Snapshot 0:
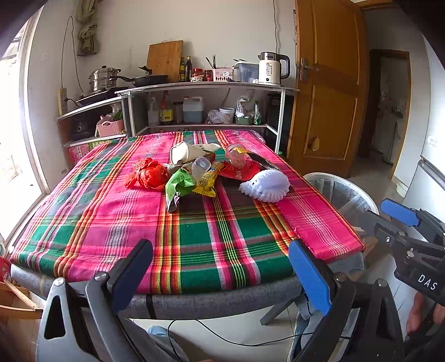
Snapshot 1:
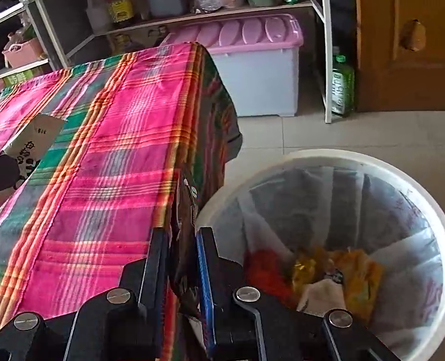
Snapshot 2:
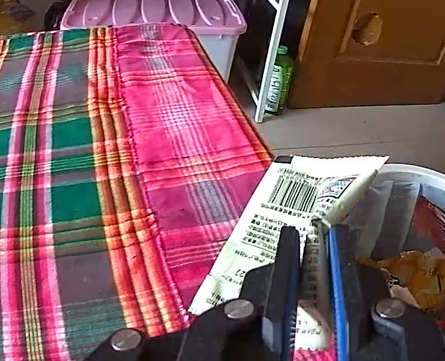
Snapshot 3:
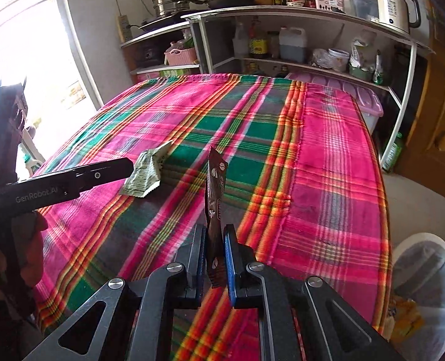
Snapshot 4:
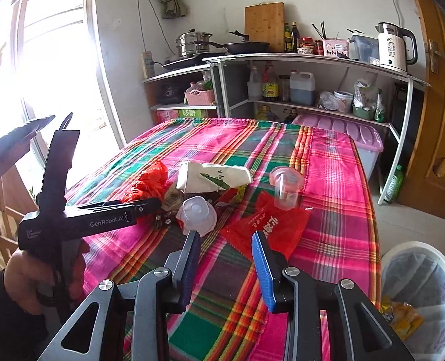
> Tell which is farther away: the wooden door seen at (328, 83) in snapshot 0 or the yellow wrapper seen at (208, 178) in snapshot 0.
wooden door
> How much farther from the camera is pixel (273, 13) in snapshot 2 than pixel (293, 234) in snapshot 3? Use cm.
90.6
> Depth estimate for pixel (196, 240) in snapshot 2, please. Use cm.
23.6
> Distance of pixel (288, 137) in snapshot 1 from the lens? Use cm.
107.2
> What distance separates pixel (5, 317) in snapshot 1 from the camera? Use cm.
16.6
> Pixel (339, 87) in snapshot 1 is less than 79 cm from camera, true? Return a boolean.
False
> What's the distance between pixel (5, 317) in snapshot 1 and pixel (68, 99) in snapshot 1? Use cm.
35.9
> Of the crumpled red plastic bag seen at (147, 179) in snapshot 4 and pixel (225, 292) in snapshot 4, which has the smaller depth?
pixel (225, 292) in snapshot 4
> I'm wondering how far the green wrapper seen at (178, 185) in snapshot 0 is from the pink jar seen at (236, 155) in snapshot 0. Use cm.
15.0
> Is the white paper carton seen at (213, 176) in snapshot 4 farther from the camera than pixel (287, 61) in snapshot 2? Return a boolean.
False
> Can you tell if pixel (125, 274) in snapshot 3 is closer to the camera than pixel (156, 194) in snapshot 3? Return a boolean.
True
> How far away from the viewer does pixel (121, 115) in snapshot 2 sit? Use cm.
31.7
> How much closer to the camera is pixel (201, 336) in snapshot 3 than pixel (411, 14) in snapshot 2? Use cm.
99.3
